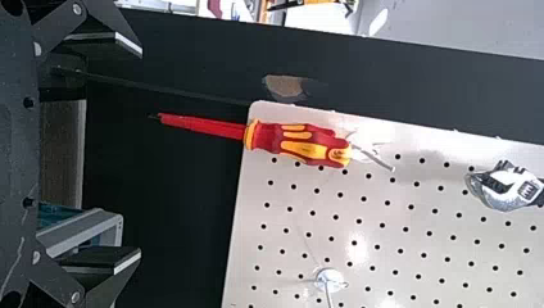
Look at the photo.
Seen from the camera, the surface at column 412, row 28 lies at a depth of 1.384 meters.
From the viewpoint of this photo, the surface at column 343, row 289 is 0.358 meters away.
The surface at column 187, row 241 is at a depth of 0.416 meters.
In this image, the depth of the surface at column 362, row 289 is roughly 0.356 meters.
